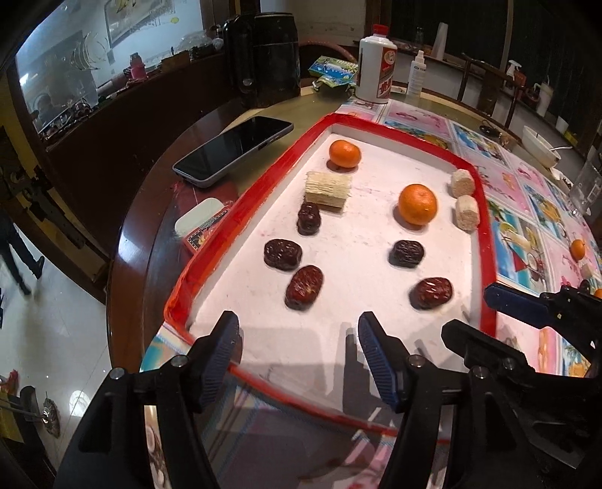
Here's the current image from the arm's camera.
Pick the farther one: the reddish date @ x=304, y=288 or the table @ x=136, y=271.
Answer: the table
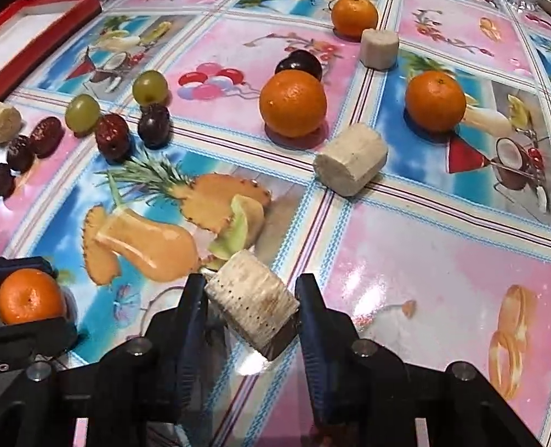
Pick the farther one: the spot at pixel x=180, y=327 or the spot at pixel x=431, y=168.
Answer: the spot at pixel x=431, y=168
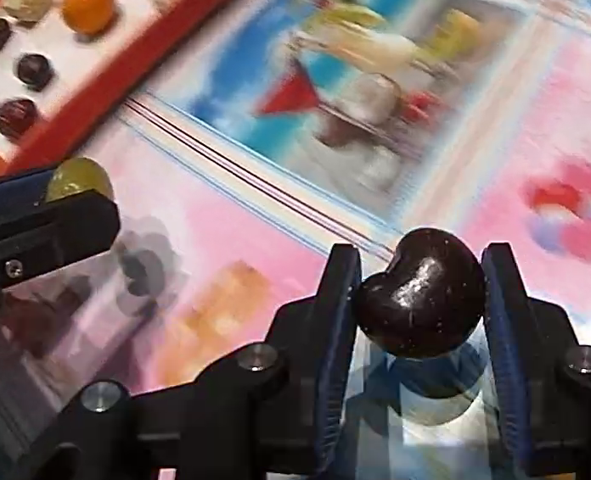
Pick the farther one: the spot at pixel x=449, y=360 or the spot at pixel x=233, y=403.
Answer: the spot at pixel x=449, y=360
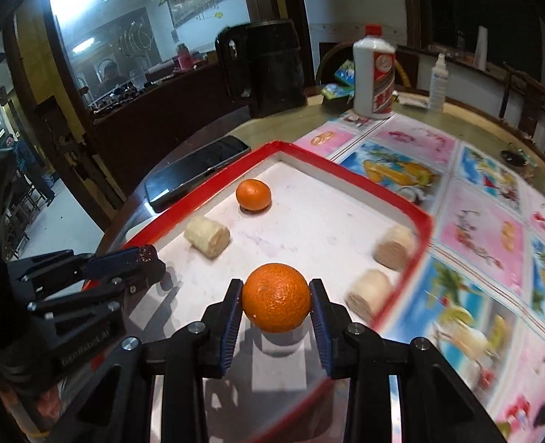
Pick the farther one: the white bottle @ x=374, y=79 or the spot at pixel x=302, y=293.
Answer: the white bottle @ x=374, y=79
